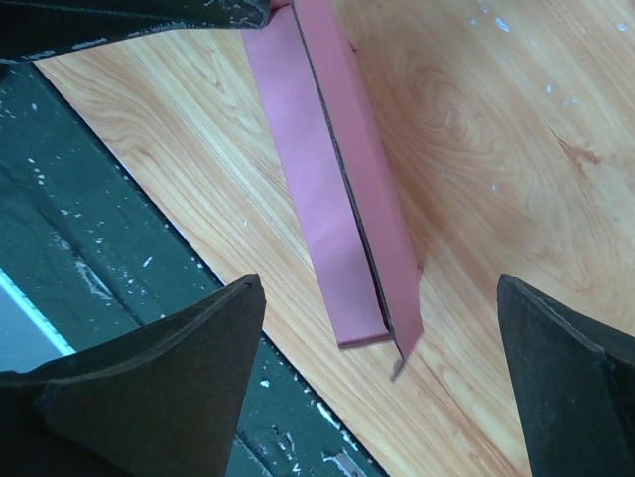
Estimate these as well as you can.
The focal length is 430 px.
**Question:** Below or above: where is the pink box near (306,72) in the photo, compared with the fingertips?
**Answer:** above

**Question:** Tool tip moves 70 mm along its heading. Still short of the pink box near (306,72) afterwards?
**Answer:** nope

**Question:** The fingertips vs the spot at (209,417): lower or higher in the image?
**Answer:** higher

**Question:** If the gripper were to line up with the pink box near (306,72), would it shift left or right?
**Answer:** left

